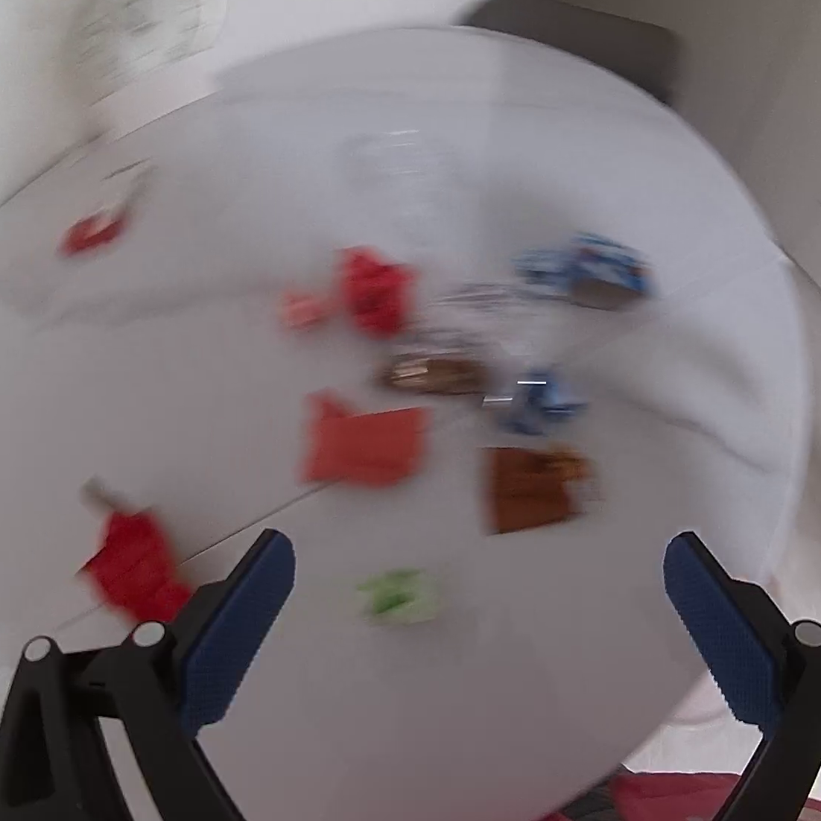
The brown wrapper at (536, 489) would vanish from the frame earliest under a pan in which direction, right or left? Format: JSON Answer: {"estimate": "left"}
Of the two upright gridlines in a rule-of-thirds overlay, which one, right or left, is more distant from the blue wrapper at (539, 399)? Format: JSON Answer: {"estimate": "left"}
